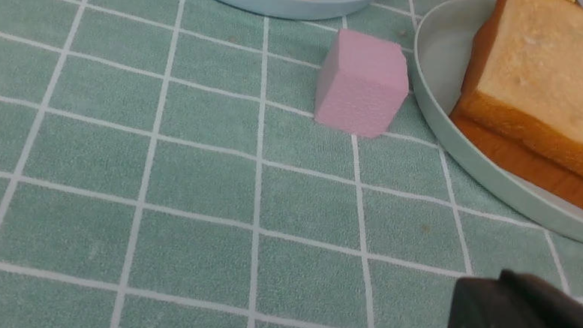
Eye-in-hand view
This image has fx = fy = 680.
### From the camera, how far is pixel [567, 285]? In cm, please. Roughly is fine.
33 centimeters

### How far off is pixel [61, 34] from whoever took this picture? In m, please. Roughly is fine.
0.34 meters

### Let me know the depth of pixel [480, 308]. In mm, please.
106 millimeters

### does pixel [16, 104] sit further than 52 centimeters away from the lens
no

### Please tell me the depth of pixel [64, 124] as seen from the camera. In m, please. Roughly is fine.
0.29 meters

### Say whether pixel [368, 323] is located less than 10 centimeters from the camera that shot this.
no

